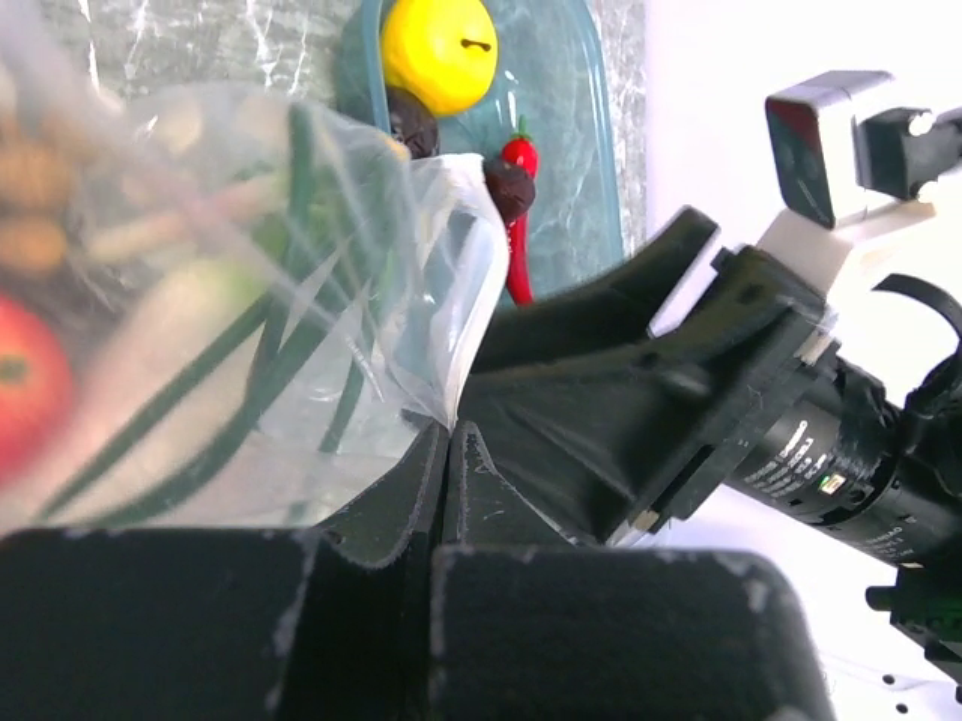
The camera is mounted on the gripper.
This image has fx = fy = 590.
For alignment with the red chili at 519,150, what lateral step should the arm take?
3.4 centimetres right
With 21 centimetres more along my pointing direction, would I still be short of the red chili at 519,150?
yes
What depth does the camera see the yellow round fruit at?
36.5 centimetres
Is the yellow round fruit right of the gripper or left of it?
left
